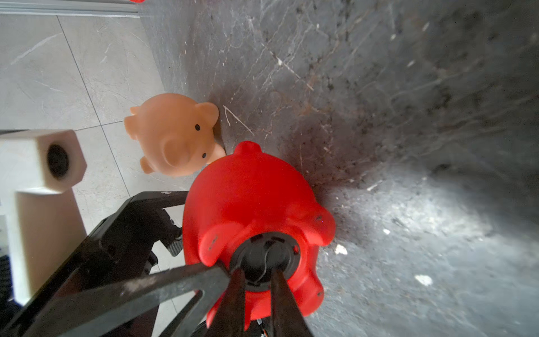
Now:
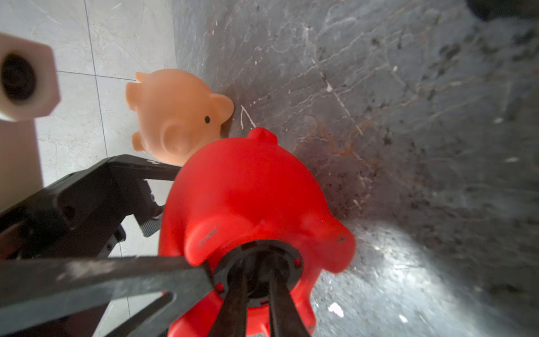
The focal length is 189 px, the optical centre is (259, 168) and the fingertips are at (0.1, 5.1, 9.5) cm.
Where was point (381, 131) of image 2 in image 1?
[324, 81]
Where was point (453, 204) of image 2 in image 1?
[387, 117]
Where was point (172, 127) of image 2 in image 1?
[169, 142]
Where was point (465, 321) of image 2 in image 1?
[425, 210]
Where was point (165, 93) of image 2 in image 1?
[157, 116]
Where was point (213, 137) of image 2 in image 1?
[207, 141]
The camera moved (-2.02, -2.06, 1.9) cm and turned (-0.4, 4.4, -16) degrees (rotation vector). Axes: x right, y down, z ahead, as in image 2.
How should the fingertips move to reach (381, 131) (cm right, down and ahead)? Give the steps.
Match in image 1: (324, 81)
Lens distortion: small
With the camera's turn undone = (324, 81) rotated by (0.4, -4.4, 16) degrees = (329, 101)
Disparity in x = 329 − 381 = -52 px
Pixels from centre = 329 − 259 = 70 px
Depth = (focal length × move right − pixels from centre × move ahead) / disparity = (189 × (-2.02) − 70 × 1.9) / (-52) = (-381.78 − 133) / (-52) = -514.78 / (-52) = 9.9 cm
Right of the camera = (x − centre x) × depth / focal length = (381 − 259) × 9.9 / 189 = 6.4 cm
Down from the camera = (y − centre y) × depth / focal length = (131 − 168) × 9.9 / 189 = -1.9 cm
From the fingertips = (right, down, depth) − fingertips = (6.4, -1.9, 9.9) − (0.1, 5.1, 9.5) = (6.3, -7.0, 0.4) cm
Between the fingers? no
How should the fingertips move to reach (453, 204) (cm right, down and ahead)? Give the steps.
Match in image 1: (387, 117)
Lens distortion: small
With the camera's turn undone = (387, 117) rotated by (0.4, -4.4, 16) degrees = (376, 152)
Disparity in x = 376 − 453 = -77 px
Pixels from centre = 376 − 259 = 117 px
Depth = (focal length × move right − pixels from centre × move ahead) / disparity = (189 × (-2.02) − 117 × 1.9) / (-77) = (-381.78 − 222.3) / (-77) = -604.08 / (-77) = 7.8 cm
Right of the camera = (x − centre x) × depth / focal length = (453 − 259) × 7.8 / 189 = 8.0 cm
Down from the camera = (y − centre y) × depth / focal length = (204 − 168) × 7.8 / 189 = 1.5 cm
From the fingertips = (right, down, depth) − fingertips = (8.0, 1.5, 7.8) − (0.1, 5.1, 9.5) = (7.9, -3.6, -1.7) cm
Between the fingers? no
